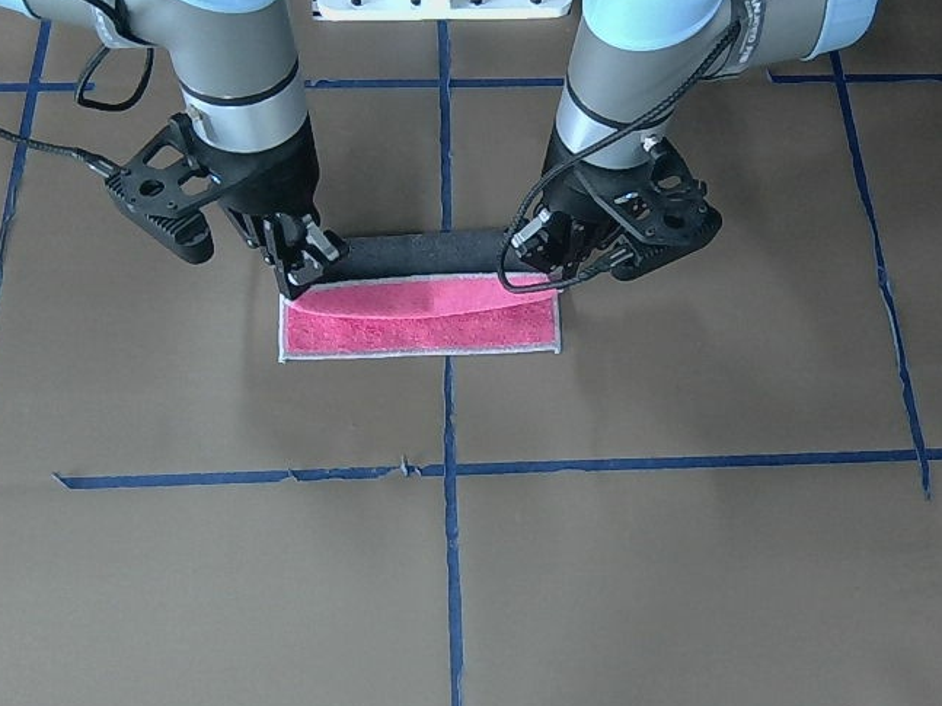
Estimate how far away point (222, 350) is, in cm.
87.2
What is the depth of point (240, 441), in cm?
83.7
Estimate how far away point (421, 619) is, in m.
0.784
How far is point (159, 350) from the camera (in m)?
0.867
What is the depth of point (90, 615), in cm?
77.8
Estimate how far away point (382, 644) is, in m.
0.777
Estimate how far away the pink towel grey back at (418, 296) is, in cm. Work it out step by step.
True span ~ 11.8 cm
Endpoints: (417, 232), (419, 360)
Apparent span = sqrt((419 - 417)**2 + (360 - 232)**2) = 128 px
Focal length ~ 1010 px
Distance = focal length * true span / apparent span = 1010 * 11.8 / 128 = 93.1 cm
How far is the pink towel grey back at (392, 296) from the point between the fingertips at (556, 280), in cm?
14.3
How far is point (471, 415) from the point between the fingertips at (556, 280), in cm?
13.7
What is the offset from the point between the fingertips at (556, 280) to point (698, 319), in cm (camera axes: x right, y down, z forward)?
12.8, 3.2, 4.2
